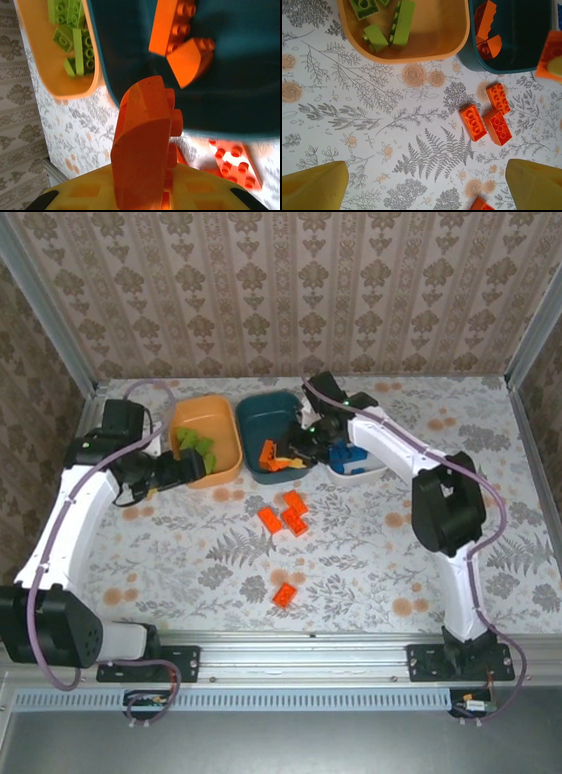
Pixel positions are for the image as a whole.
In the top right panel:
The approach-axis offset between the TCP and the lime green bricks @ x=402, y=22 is 19.0 centimeters.
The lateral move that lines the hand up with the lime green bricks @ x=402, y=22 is 3.1 centimeters to the left.
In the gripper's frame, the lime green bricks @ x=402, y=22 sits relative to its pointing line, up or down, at 7.3 centimeters up.
